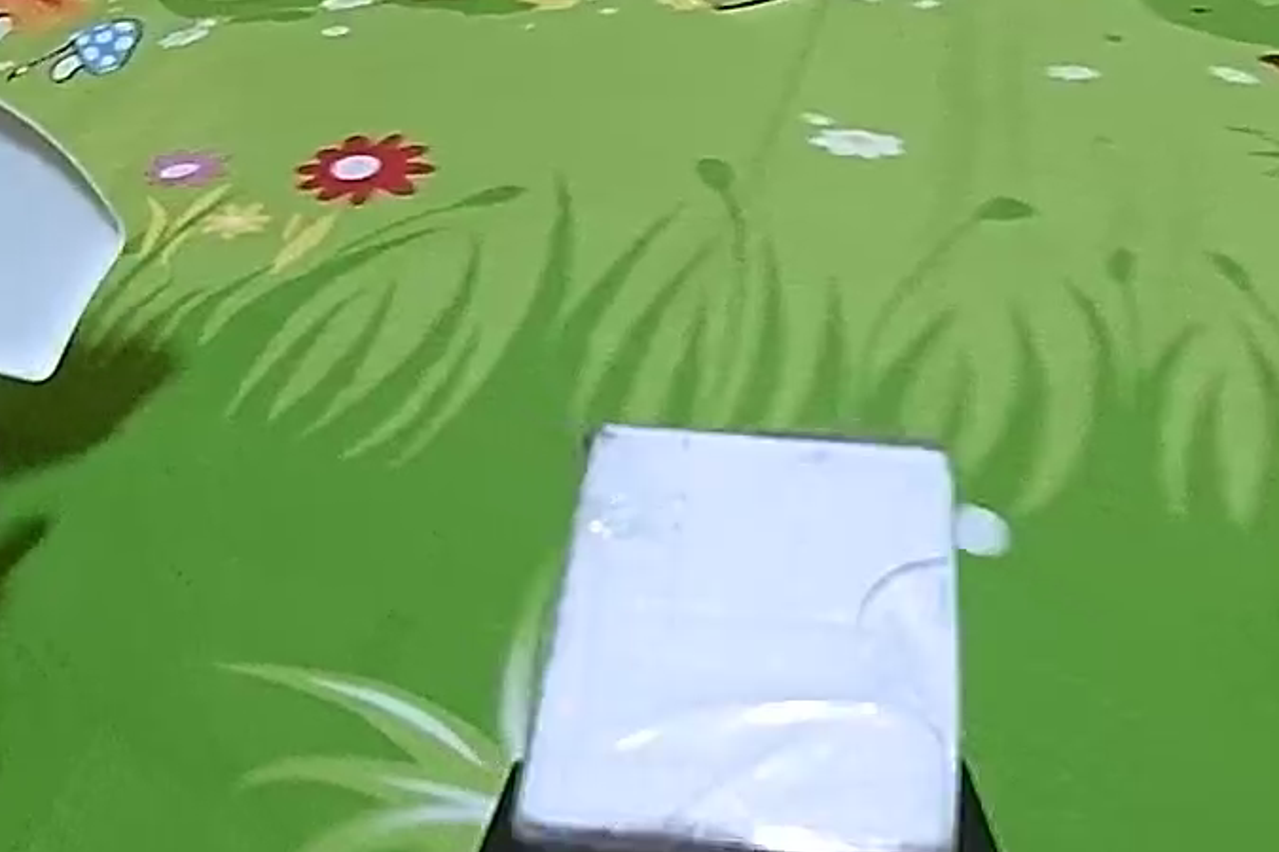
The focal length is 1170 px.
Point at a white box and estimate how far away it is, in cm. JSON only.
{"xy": [755, 673], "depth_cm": 9.0}
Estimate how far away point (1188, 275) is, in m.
0.238
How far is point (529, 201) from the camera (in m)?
0.266
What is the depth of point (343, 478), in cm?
20.8
